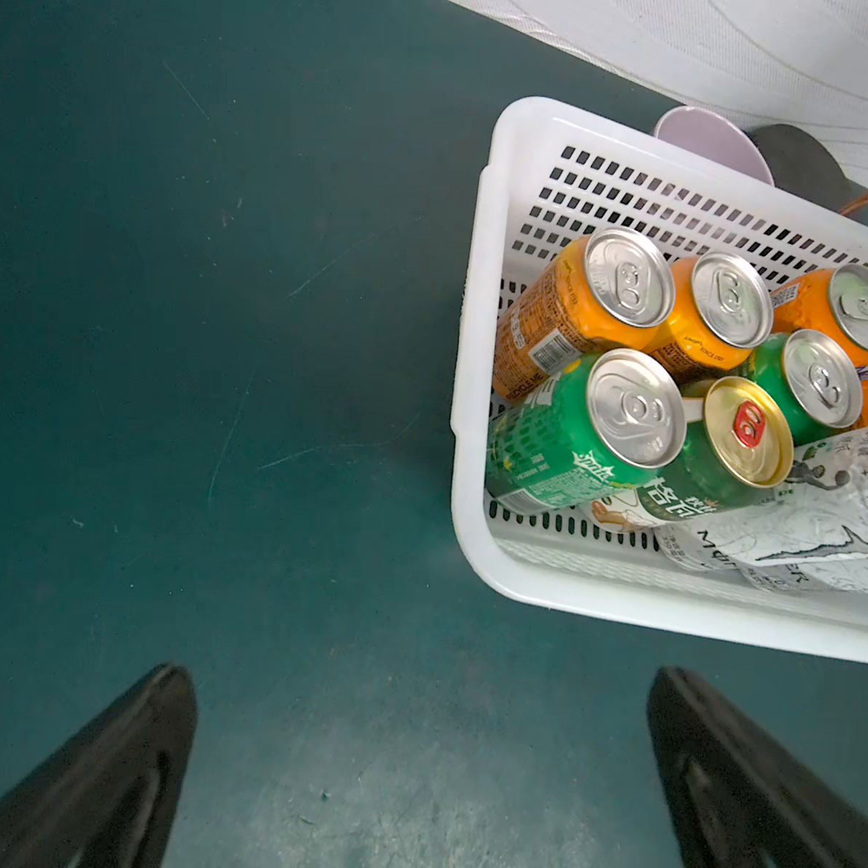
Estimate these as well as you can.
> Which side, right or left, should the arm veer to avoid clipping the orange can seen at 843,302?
Left
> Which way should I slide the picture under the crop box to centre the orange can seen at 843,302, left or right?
Left
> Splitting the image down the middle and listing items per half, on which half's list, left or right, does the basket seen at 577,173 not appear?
Left
